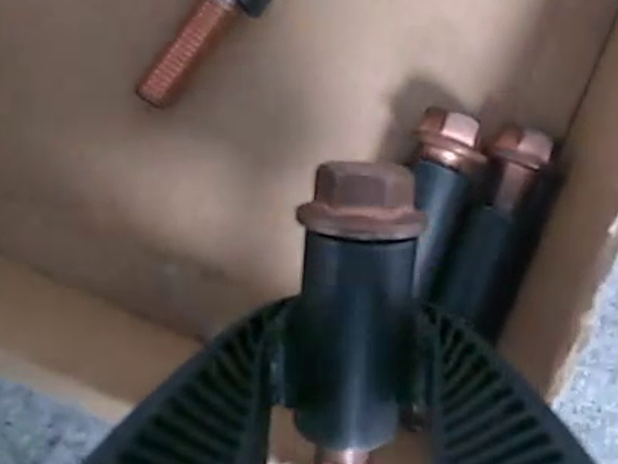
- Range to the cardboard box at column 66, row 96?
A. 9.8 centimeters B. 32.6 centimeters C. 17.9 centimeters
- C
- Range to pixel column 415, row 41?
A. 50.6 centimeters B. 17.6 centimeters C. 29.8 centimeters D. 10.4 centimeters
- B
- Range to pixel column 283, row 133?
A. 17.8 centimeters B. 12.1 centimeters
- A
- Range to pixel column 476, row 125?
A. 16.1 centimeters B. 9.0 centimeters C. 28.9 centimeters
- A
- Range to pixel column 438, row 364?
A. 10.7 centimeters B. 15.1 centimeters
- A
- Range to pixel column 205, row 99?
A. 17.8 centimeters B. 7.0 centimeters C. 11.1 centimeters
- A
